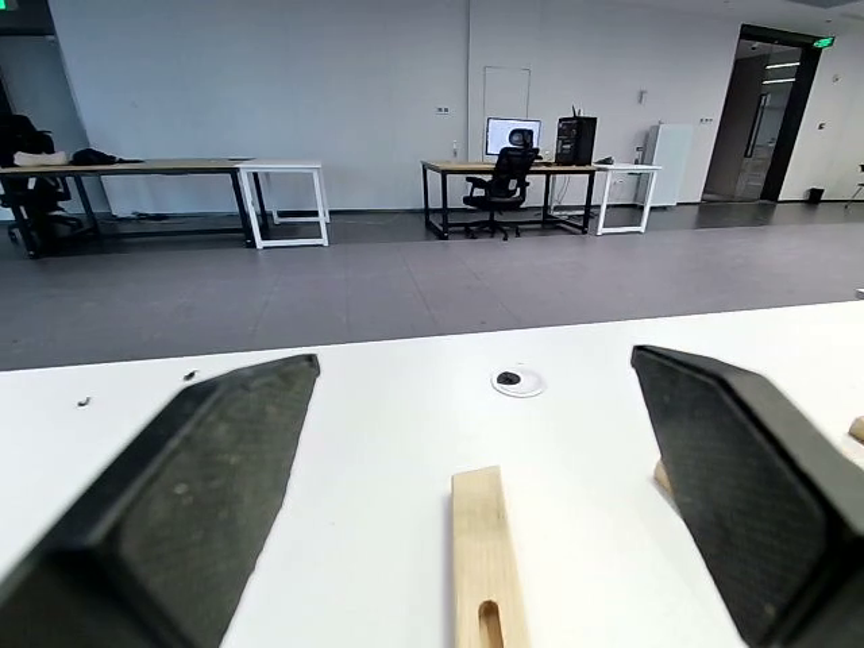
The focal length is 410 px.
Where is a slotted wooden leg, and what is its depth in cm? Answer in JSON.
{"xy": [490, 614], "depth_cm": 22.3}
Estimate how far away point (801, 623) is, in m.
0.051
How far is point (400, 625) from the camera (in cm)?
22.7
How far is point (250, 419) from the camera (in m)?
0.070
